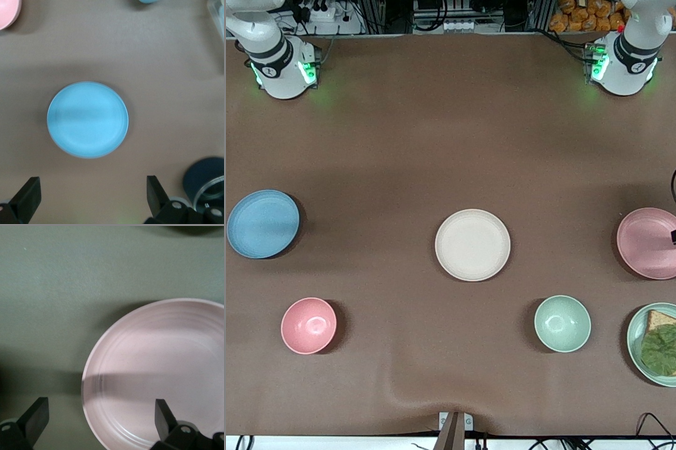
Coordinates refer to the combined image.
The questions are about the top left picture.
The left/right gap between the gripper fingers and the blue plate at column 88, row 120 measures 3.2 centimetres to the left.
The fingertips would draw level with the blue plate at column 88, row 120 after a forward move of 30.2 centimetres.
